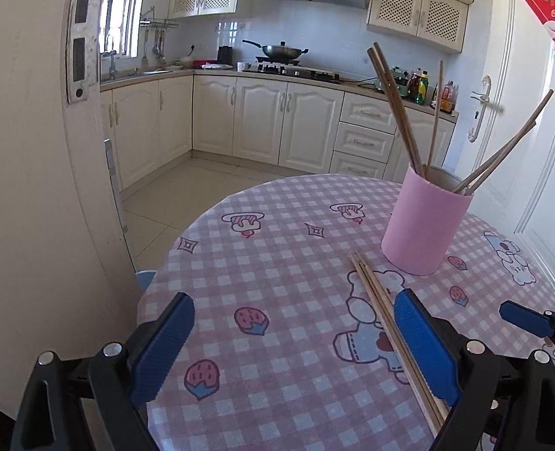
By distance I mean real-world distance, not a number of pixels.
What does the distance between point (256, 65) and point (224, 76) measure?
28.0 centimetres

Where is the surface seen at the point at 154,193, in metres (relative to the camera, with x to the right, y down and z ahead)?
(-0.841, -0.211, 1.690)

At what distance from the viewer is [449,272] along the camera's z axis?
0.921 ft

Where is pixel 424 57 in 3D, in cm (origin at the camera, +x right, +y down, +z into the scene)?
(118.9, -138.6, 163.9)

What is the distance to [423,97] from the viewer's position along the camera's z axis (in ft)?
5.118

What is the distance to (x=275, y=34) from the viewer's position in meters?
1.932

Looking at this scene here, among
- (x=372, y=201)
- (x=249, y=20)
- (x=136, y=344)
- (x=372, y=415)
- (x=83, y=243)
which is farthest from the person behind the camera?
(x=249, y=20)

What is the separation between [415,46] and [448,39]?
348 mm

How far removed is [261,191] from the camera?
398 mm

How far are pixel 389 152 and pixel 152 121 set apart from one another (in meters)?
1.672

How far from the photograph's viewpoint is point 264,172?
2.100 meters

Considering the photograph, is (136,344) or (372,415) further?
(372,415)

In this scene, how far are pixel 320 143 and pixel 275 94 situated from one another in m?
0.490

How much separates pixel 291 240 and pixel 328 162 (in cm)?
172.4

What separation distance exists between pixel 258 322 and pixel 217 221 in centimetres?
15.2

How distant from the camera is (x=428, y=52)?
159.8 cm

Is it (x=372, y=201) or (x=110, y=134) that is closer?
(x=372, y=201)

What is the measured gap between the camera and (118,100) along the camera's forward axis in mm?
1241

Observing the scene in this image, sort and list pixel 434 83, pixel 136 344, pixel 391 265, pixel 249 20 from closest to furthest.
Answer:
pixel 136 344, pixel 391 265, pixel 434 83, pixel 249 20

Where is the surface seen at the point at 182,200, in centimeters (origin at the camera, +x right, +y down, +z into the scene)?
(-61.9, -15.7, 165.6)

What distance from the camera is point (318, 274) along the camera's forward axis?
266mm

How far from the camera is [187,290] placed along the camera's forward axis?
23.2 cm

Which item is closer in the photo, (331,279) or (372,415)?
(372,415)
